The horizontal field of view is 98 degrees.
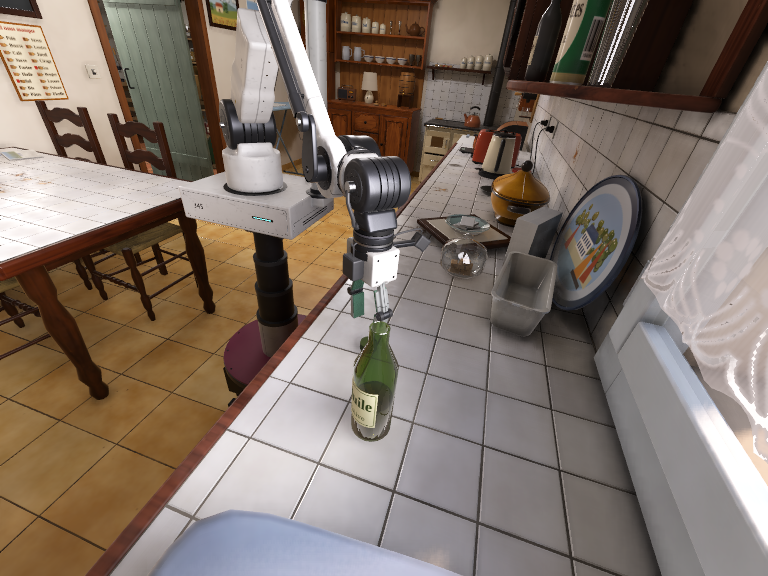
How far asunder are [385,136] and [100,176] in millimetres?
3419

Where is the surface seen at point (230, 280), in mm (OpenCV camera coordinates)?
(-1080, -53, 2342)

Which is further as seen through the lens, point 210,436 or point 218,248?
point 218,248

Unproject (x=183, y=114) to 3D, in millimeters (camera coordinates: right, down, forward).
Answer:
(-2112, -1827, 3508)

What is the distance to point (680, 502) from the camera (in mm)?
322

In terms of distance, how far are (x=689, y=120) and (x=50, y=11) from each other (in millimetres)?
3287

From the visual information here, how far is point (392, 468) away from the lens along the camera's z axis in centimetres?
45.8

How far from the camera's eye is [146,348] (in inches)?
68.96

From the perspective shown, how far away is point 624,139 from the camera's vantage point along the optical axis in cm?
81.4

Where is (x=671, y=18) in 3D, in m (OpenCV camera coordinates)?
(0.567, -0.532, 0.657)

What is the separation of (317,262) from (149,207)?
1337mm

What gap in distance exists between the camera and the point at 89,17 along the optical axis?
223.9 cm

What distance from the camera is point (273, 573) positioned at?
10.24 inches

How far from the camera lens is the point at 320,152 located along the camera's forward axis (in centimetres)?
51.5

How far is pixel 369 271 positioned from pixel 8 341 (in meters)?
2.283

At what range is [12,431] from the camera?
1.329 meters

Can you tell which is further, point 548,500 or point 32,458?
point 32,458

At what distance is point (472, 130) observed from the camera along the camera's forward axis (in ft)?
12.891

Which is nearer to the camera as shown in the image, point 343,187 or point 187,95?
point 343,187

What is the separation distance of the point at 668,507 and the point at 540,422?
0.176m

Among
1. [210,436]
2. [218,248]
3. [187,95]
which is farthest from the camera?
[187,95]

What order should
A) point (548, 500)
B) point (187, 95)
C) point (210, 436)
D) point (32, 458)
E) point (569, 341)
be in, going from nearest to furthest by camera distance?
point (548, 500) < point (210, 436) < point (569, 341) < point (32, 458) < point (187, 95)

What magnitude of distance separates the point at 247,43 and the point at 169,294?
1913mm
